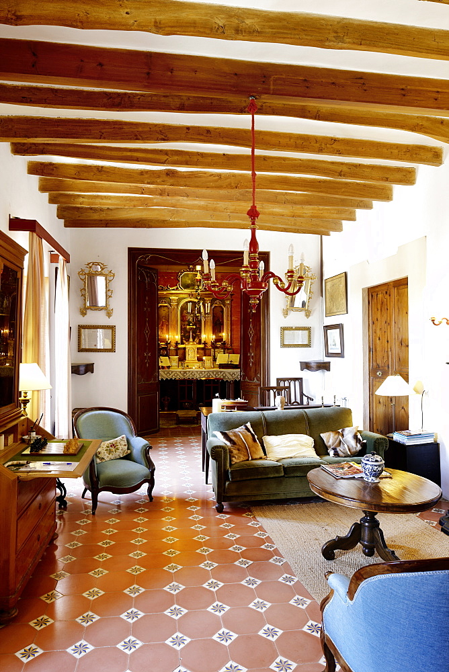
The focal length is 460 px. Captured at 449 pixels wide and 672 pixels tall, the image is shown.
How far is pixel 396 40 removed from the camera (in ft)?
9.86

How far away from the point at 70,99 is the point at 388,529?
15.0 feet

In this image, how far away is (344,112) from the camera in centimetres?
415

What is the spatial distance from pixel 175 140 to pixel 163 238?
392 centimetres

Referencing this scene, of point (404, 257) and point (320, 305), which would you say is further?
point (320, 305)

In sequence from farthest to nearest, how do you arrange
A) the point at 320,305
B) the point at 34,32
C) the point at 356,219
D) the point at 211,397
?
the point at 211,397 > the point at 320,305 > the point at 356,219 > the point at 34,32

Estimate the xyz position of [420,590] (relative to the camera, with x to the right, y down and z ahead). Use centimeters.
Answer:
(64, 83, 151)

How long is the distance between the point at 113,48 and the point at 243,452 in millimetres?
3722

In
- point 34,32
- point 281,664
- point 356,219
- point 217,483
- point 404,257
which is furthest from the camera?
point 356,219

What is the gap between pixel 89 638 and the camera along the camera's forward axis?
265cm

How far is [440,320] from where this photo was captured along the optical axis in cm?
493

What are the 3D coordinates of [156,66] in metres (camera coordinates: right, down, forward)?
(-0.48, -1.91, 3.28)

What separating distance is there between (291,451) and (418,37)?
3.84 metres

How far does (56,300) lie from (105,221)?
2.08 meters

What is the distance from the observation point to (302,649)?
255cm

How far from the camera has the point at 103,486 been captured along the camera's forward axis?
4.61 m

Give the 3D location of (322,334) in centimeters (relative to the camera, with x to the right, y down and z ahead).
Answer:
(188, -2, 886)

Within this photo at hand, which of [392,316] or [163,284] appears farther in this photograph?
[163,284]

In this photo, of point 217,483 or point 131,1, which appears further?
point 217,483

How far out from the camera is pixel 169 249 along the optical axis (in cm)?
844

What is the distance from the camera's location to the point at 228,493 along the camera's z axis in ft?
15.3

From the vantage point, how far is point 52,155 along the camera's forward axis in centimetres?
487

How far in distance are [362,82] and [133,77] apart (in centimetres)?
174
